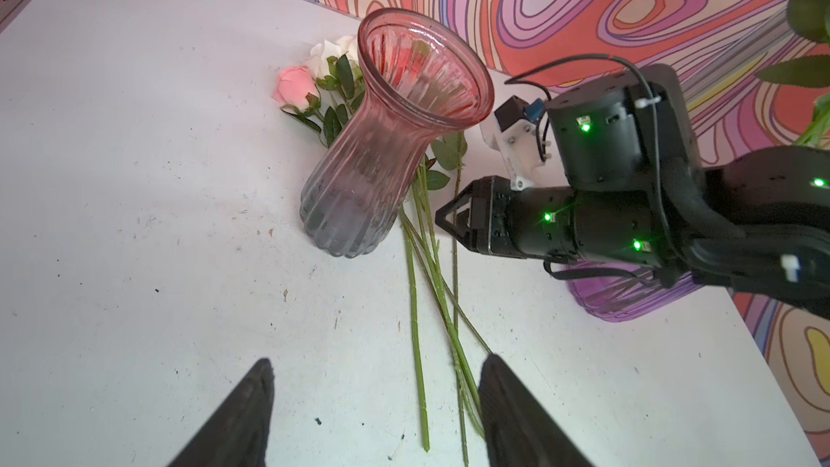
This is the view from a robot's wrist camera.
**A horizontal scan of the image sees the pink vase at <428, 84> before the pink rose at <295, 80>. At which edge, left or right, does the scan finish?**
left

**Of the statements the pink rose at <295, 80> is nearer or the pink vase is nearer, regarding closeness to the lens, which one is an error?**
the pink rose is nearer

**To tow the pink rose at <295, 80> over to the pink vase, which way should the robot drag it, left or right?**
right

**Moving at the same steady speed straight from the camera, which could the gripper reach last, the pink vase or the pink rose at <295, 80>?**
the pink rose

